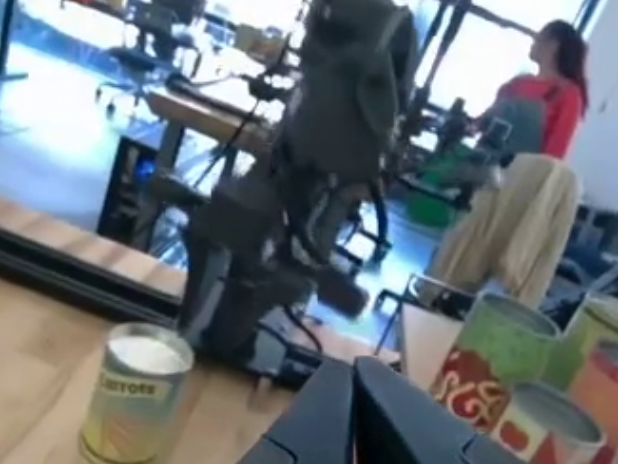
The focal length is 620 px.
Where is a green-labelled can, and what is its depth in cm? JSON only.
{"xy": [149, 356], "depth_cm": 46.5}
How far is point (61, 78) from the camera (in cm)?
471.6
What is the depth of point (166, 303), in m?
0.706
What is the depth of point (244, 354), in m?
0.664
